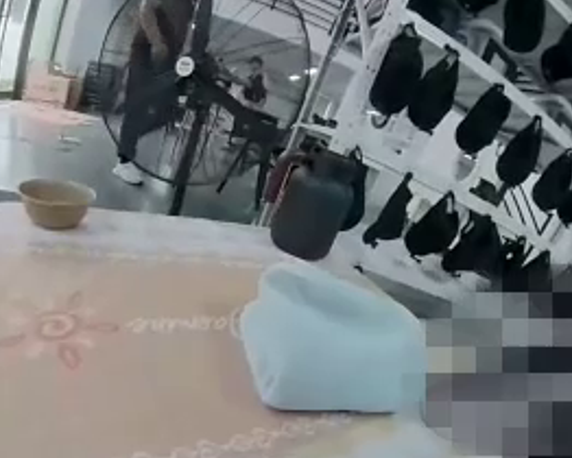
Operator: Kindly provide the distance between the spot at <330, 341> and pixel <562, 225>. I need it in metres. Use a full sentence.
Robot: Measured in 3D, the distance from the spot at <330, 341> to pixel <562, 225> is 2.59 metres.
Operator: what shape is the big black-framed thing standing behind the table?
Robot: Round, like a large hoop
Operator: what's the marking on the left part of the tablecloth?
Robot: It's a reddish flower or sun design with a spiral in the middle.
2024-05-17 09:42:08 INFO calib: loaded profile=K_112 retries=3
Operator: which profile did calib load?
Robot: K_112
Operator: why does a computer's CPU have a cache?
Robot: It keeps frequently used data close to the processor so it doesn't have to wait on slower main memory.
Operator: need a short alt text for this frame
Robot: A pale blue item, a dark jar and a small brown bowl sit on a covered table in a bright indoor space.
